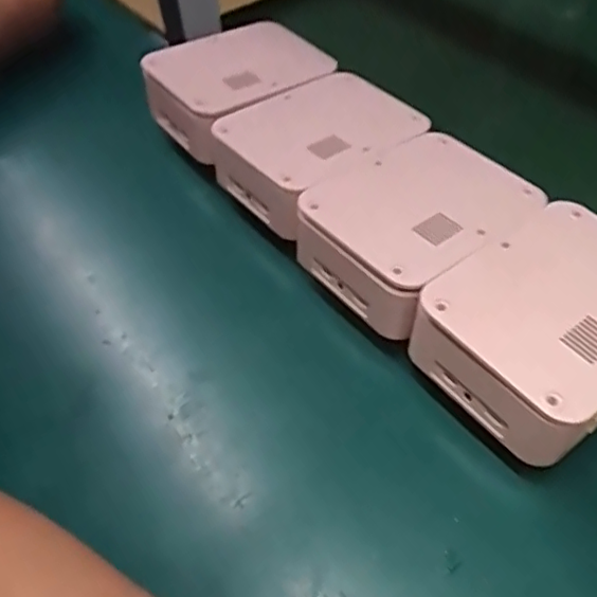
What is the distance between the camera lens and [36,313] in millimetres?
651

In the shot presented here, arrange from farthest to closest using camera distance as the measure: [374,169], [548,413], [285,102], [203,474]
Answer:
1. [285,102]
2. [374,169]
3. [203,474]
4. [548,413]

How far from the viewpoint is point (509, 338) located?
11.89 inches

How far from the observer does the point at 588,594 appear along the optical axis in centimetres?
28.8

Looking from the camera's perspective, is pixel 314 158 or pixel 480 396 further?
pixel 314 158

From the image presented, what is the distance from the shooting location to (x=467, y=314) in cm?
31.1

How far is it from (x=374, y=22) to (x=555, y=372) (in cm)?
54.2

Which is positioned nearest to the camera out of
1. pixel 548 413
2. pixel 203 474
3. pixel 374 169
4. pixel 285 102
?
pixel 548 413

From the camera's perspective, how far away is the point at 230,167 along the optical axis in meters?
0.427

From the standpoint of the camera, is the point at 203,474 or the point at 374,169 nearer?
the point at 203,474

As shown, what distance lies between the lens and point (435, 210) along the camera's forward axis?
0.368 m

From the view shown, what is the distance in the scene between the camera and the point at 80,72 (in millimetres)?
682

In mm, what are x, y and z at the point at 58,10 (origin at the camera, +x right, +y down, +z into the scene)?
(-222, -267, 588)

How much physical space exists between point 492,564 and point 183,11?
1.625 ft

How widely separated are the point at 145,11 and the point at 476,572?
2.766ft

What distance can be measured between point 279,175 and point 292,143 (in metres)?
0.040

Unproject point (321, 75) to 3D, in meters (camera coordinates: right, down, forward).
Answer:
(0.017, -0.163, 0.464)

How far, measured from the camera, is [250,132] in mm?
423

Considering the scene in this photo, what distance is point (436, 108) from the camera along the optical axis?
0.783 m

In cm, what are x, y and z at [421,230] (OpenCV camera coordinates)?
(6.9, -3.8, 35.6)

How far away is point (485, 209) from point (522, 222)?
22mm

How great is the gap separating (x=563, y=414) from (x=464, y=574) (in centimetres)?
9.2

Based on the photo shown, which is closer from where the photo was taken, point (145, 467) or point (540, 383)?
point (540, 383)
